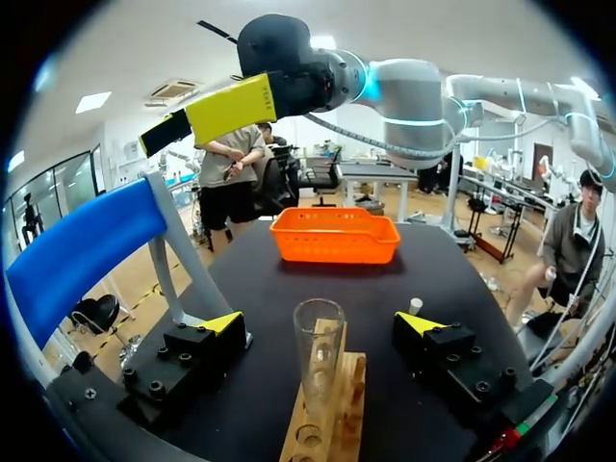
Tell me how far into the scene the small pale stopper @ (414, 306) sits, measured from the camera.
approximately 12.1 inches
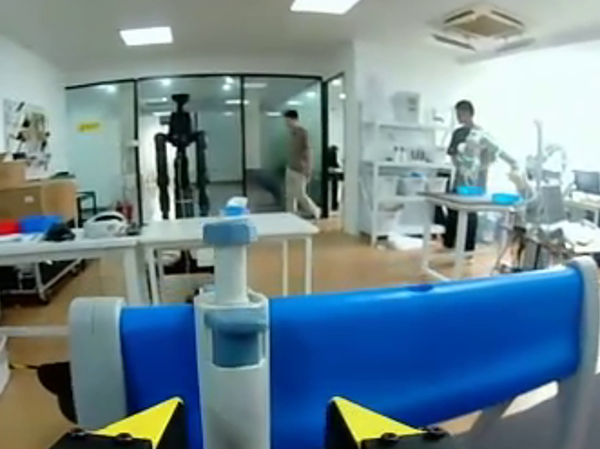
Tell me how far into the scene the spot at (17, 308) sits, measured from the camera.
approximately 93.6 inches
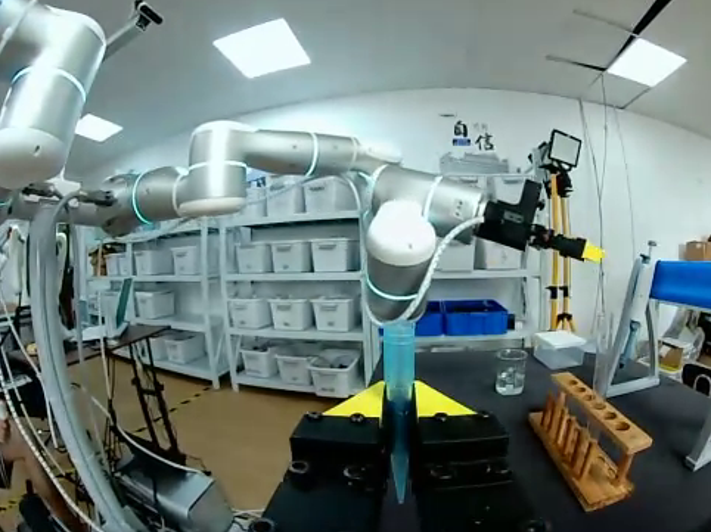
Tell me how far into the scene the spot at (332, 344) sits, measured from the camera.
approximately 97.0 inches
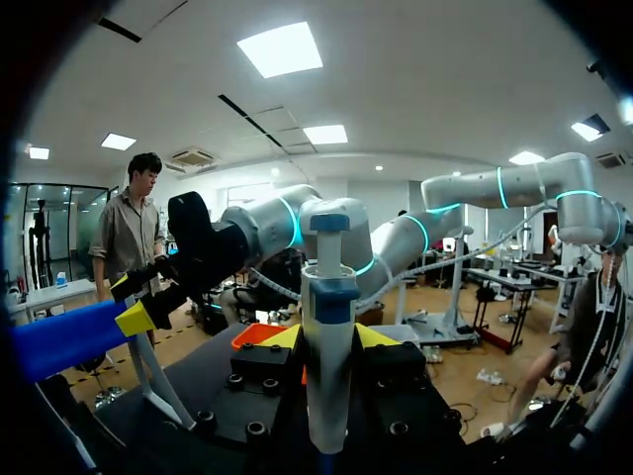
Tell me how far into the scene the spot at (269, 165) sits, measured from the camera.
approximately 159.6 inches
